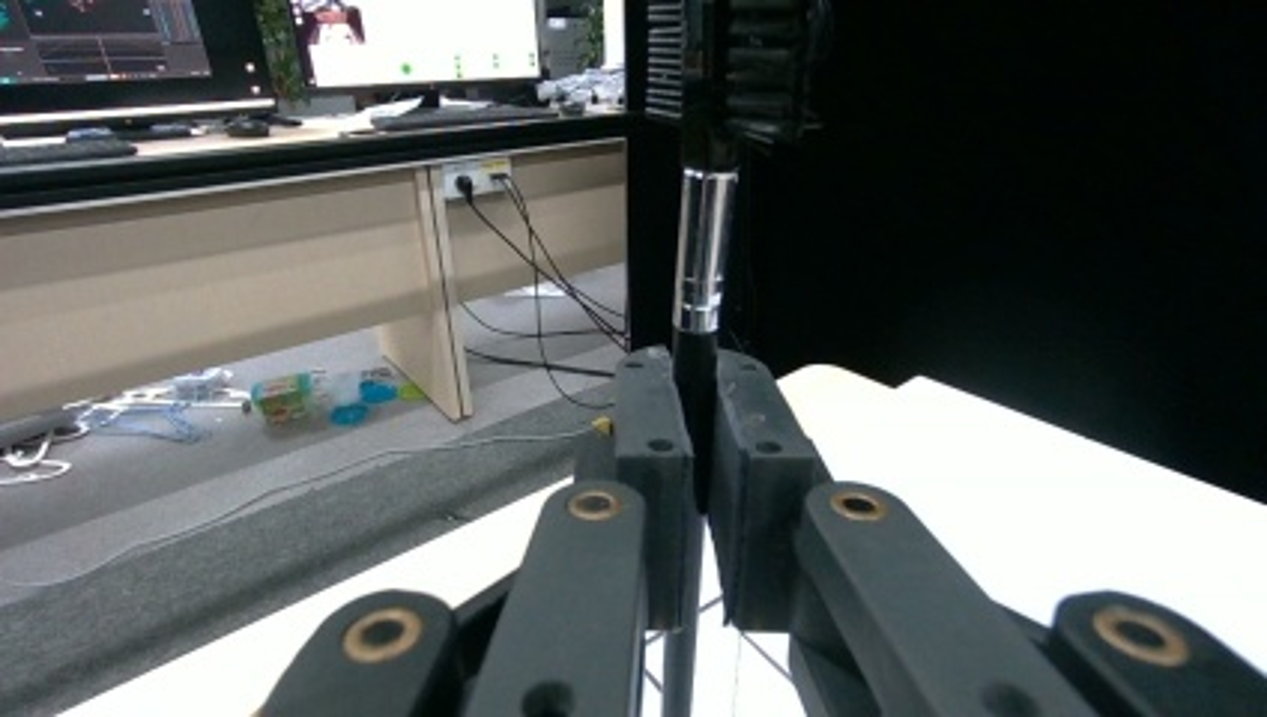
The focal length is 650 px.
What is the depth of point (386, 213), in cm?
135.3
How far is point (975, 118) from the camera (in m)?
0.88
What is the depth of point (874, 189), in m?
1.03
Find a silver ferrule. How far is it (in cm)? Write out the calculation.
Position in the image: (706, 186)
Opposite edges: (697, 333), (710, 175)
Apparent size = √((710 - 697)² + (333 - 175)²) = 159 px
Real size ≈ 2.2 cm
Distance from the camera = focal length · real size / apparent size = 650 · 2.2 / 159 = 9.0 cm
